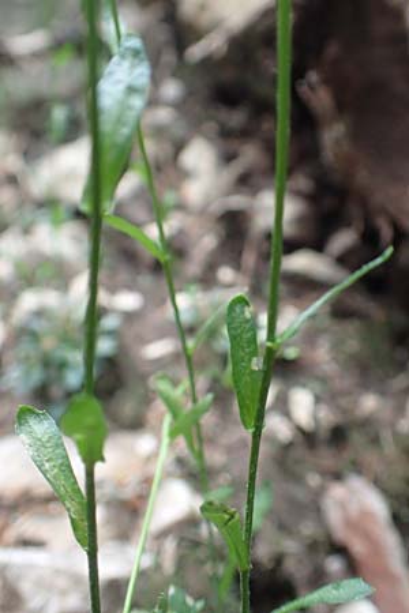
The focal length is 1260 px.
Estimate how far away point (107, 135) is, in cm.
25.2
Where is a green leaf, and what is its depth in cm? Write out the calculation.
Position in the image: (119, 116)
Edge pixels: (102, 211), (134, 36)
Apparent span = sqrt((134 - 102)^2 + (211 - 36)^2) = 178 px
Physical span ≈ 3.7 cm
Distance from the camera = focal length * physical span / apparent span = 1260 * 3.7 / 178 = 26.2 cm
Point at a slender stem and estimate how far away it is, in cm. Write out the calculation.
Position in the image: (183, 337)
Edge pixels: (138, 128), (216, 594)
Apparent span = sqrt((216 - 138)^2 + (594 - 128)^2) = 472 px
Physical span ≈ 12.5 cm
Distance from the camera = focal length * physical span / apparent span = 1260 * 12.5 / 472 = 33.4 cm
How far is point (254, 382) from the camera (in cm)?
28.2
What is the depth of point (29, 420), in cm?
29.8
